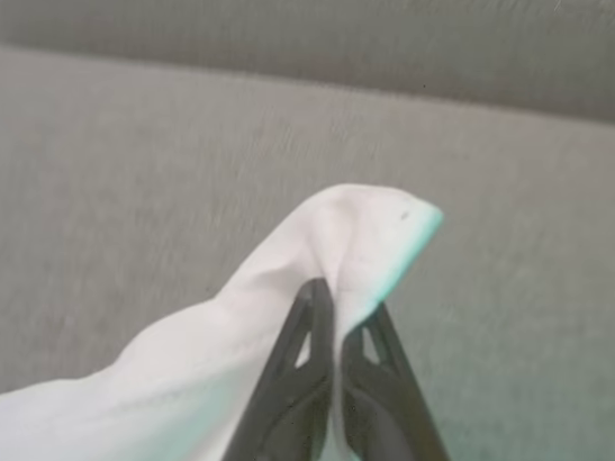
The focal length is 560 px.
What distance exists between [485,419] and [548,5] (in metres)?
0.224

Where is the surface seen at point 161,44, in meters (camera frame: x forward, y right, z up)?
(0.326, -0.084, 0.107)

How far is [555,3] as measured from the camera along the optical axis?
0.904 feet

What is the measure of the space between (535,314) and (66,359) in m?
0.136

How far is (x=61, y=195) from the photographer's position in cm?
19.2

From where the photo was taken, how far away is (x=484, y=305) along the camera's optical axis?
16.1cm

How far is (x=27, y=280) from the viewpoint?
0.178 meters

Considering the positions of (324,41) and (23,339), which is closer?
(23,339)

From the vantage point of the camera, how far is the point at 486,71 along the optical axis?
0.951 feet

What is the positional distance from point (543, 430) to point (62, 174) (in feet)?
0.564

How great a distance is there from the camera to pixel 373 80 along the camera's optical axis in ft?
1.002

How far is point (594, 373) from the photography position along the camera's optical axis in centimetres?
14.7

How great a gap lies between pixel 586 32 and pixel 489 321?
0.624ft

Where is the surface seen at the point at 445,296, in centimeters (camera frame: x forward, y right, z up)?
(16.4, 4.2, -2.0)

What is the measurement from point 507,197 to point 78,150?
15.0 centimetres

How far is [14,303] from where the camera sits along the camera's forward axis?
17.4 cm

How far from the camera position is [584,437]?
0.451ft

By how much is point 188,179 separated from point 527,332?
0.119m

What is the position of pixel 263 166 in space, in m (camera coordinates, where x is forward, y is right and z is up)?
(0.194, -0.015, 0.022)
